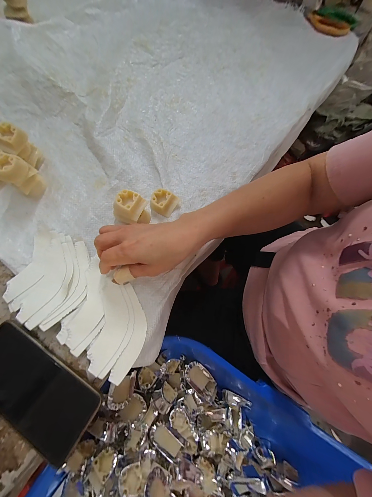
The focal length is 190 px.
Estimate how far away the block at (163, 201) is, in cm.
30.0
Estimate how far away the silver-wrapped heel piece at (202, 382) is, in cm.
35.4
